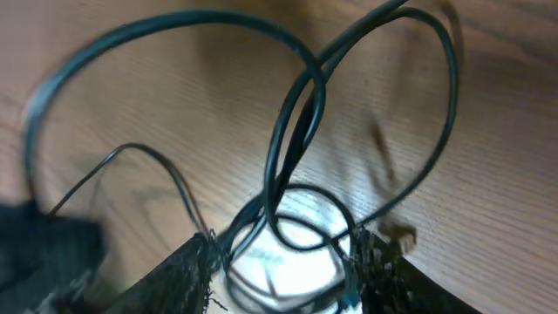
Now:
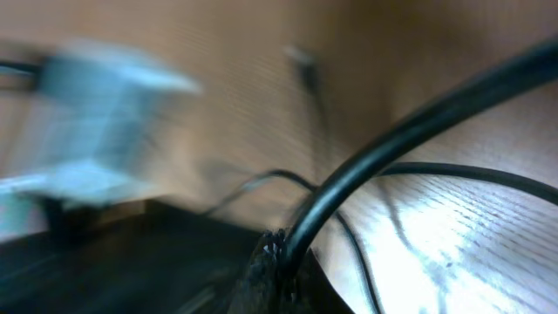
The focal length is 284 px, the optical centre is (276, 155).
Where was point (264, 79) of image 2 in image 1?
[144, 80]
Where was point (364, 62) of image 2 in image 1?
[219, 71]
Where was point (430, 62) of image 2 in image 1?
[259, 75]
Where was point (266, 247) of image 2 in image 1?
on the gripper
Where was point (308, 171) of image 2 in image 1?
[179, 156]
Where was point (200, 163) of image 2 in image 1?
[79, 157]
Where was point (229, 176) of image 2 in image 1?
[109, 167]
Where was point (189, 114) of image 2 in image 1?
[68, 109]
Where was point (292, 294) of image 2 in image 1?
on the gripper
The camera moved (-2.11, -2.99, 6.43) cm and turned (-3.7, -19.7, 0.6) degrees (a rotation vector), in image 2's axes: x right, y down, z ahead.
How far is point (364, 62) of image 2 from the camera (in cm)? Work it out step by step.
Same point in image 1: (219, 71)
Lens distortion: small
Corrected for the turn = (219, 71) rotated by (3.7, 19.7, -0.6) degrees = (317, 52)
Shift in x = 317 - 364 = -47 px
Pixels from centre = 317 - 276 = 41 px
Depth = (focal length * move right - pixels from centre * move ahead) / shift = (284 * (-2.11) - 41 * 6.43) / (-47) = (-599.24 - 263.63) / (-47) = -862.87 / (-47) = 18.4 cm
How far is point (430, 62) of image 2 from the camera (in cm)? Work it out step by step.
Same point in image 1: (259, 75)
Lens distortion: small
Corrected for the turn = (259, 75) rotated by (3.7, 19.7, -0.6) degrees = (359, 51)
Shift in x = 359 - 430 = -71 px
Pixels from centre = 359 - 276 = 83 px
Depth = (focal length * move right - pixels from centre * move ahead) / shift = (284 * (-2.11) - 83 * 6.43) / (-71) = (-599.24 - 533.69) / (-71) = -1132.93 / (-71) = 16.0 cm
